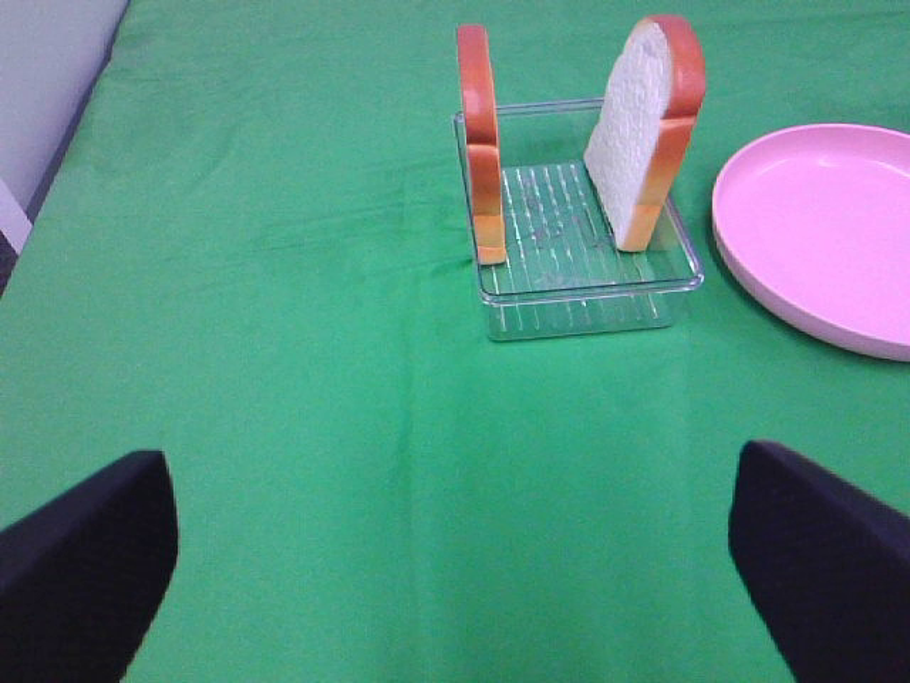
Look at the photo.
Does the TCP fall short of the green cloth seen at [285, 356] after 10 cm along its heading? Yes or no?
Yes
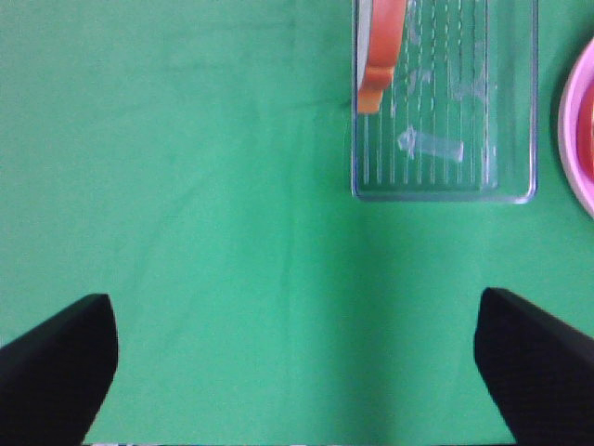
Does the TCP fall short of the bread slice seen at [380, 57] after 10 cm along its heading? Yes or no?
Yes
